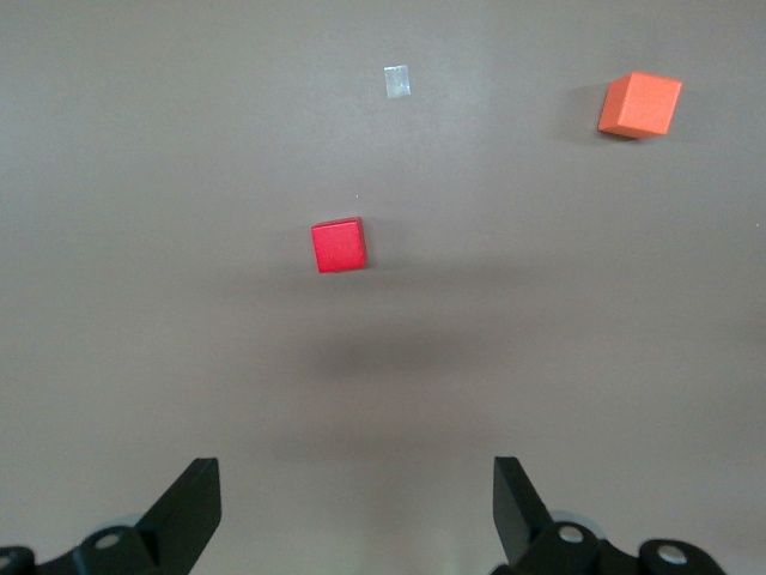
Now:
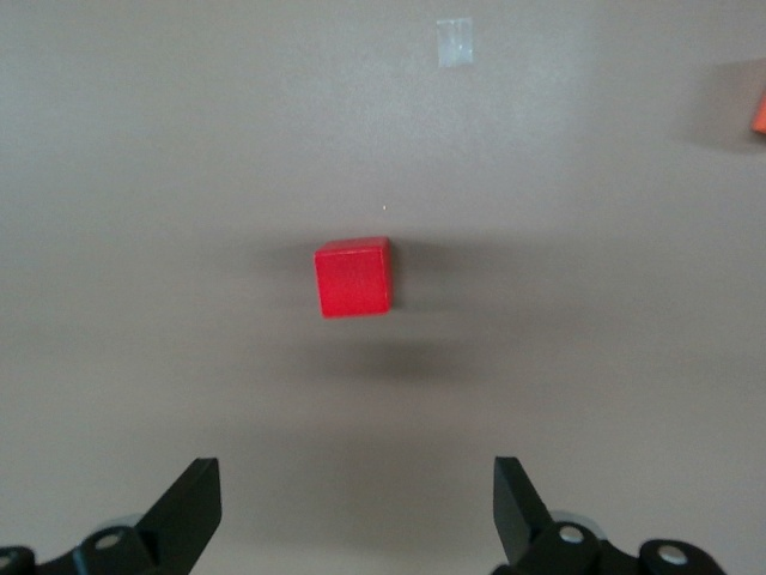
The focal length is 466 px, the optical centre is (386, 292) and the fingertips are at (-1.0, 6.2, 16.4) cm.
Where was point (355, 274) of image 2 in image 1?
[339, 240]
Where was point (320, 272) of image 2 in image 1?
[315, 240]
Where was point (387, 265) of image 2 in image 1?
[361, 234]
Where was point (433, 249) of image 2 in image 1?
[394, 224]
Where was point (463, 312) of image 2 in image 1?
[419, 268]
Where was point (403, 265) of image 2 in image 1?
[373, 236]
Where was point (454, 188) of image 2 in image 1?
[404, 180]
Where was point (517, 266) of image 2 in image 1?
[454, 234]
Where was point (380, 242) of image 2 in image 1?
[355, 219]
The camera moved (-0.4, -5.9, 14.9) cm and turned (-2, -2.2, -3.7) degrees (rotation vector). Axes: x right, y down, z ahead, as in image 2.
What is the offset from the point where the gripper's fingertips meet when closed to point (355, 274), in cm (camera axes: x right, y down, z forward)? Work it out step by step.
In image 1: (339, 240)
Lens distortion: small
Corrected for the turn = (339, 240) rotated by (2, 2.2, 3.7) degrees = (361, 221)
Parallax in y = 221 - 274 = -53 px
Pixels from centre = 221 - 292 = -71 px
Depth = (focal length * move down - pixels from centre * move ahead) / parallax = (466 * (-5.9) - (-71) * 14.9) / (-53) = (-2749.4 - (-1057.9)) / (-53) = -1691.5 / (-53) = 31.9 cm
Right of the camera = (x - centre x) * depth / focal length = (355 - 386) * 31.9 / 466 = -2.1 cm
Down from the camera = (y - centre y) * depth / focal length = (274 - 292) * 31.9 / 466 = -1.2 cm
From the fingertips = (right, down, depth) - fingertips = (-2.1, -1.2, 31.9) - (-1.0, 6.2, 16.4) = (-1.1, -7.4, 15.5) cm
Would closing now pinch that exact spot? no
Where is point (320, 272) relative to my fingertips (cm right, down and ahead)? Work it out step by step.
In image 1: (315, 240)
Lens distortion: small
Corrected for the turn = (315, 240) rotated by (2, 2.2, 3.7) degrees = (337, 220)
Parallax in y = 220 - 272 = -52 px
Pixels from centre = 220 - 292 = -72 px
Depth = (focal length * move down - pixels from centre * move ahead) / parallax = (466 * (-5.9) - (-72) * 14.9) / (-52) = (-2749.4 - (-1072.8)) / (-52) = -1676.6 / (-52) = 32.2 cm
Right of the camera = (x - centre x) * depth / focal length = (320 - 386) * 32.2 / 466 = -4.6 cm
Down from the camera = (y - centre y) * depth / focal length = (272 - 292) * 32.2 / 466 = -1.4 cm
From the fingertips = (right, down, depth) - fingertips = (-4.6, -1.4, 32.2) - (-1.0, 6.2, 16.4) = (-3.6, -7.6, 15.8) cm
Would closing now pinch that exact spot? no
